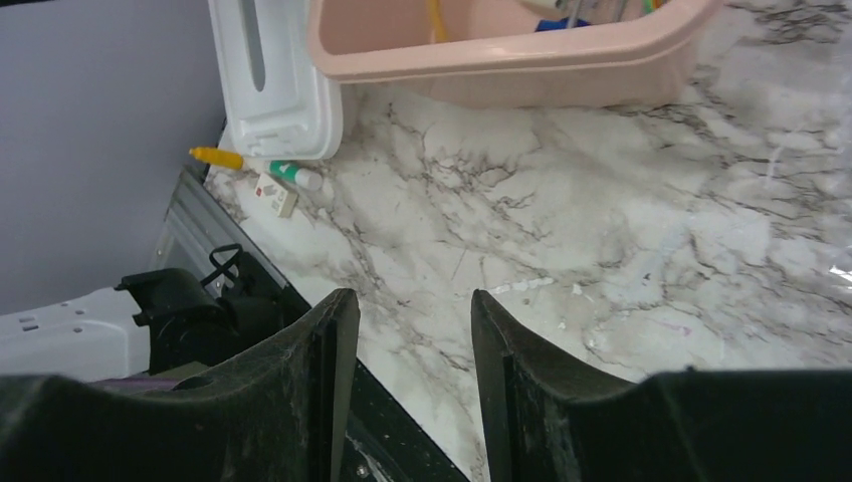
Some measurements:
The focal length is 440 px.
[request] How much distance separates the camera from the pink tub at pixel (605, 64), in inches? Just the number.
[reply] 6.6
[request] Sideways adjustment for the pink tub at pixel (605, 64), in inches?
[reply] right: 2.9
